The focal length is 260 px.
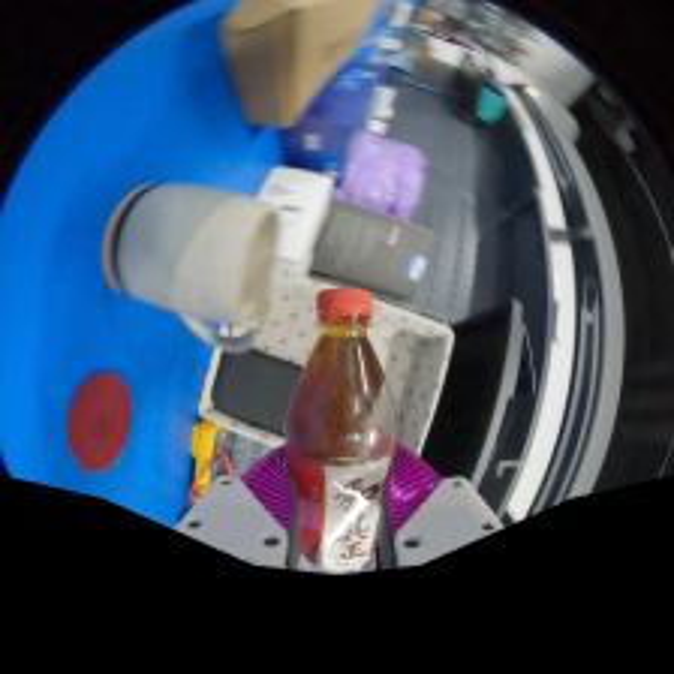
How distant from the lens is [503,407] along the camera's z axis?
352mm

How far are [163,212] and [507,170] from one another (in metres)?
1.244

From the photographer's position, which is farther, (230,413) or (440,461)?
(440,461)

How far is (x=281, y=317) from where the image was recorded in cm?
44.8

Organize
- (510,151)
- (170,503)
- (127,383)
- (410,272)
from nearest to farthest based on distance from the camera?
1. (127,383)
2. (170,503)
3. (410,272)
4. (510,151)

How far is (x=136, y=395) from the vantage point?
0.182 m

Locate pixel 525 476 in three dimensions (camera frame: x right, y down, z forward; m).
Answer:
(0.502, 0.381, 0.486)

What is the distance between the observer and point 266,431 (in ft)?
1.184

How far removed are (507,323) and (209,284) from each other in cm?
43.7

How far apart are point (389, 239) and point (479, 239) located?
491 millimetres

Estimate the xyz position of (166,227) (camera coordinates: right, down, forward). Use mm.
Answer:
(-85, -54, 101)

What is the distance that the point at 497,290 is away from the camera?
0.700 m

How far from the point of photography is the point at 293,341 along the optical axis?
17.55 inches

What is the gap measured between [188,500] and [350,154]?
2.088 ft

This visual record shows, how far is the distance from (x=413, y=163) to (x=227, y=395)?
1.798ft

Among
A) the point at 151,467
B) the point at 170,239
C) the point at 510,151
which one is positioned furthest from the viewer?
the point at 510,151

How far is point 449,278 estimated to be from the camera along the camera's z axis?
0.687 meters

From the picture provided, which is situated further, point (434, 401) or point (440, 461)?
point (440, 461)

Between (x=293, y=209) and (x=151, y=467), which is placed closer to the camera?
(x=151, y=467)

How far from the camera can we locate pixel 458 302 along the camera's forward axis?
68.1 cm

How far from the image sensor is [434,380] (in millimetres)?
394

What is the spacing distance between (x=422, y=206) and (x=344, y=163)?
0.474 meters

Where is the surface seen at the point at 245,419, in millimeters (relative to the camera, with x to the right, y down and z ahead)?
(-136, 122, 352)
